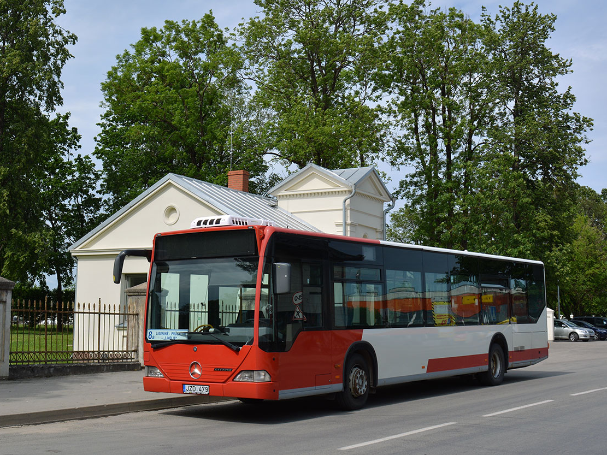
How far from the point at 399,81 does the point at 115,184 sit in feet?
64.5

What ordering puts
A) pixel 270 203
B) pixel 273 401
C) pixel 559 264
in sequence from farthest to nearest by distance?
1. pixel 559 264
2. pixel 270 203
3. pixel 273 401

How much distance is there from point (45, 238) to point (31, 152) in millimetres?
4594

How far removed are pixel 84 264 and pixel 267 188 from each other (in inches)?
782

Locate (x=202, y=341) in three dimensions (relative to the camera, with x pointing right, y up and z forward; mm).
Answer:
(-1594, -1800, 10595)

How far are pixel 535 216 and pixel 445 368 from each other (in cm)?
2708

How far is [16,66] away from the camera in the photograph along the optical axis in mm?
34059

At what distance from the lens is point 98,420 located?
10.6 metres

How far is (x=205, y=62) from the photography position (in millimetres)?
43943

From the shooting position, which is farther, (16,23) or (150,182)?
(150,182)

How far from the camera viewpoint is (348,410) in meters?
11.8

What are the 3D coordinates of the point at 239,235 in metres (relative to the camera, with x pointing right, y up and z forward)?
(-1.03, -0.12, 10.75)

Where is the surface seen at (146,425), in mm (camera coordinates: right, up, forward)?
(-2334, -2952, 9987)

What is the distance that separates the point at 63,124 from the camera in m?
46.1

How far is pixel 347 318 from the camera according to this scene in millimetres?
11854

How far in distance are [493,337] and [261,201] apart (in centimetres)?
1705

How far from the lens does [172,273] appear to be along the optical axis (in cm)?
1124

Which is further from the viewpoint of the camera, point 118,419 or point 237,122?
point 237,122

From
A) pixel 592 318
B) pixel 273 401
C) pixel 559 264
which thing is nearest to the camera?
pixel 273 401

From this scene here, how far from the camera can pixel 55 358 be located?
1569 centimetres

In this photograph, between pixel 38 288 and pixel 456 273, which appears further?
pixel 38 288

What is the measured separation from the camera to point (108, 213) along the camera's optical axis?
1807 inches

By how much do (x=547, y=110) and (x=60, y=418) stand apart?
3580 centimetres
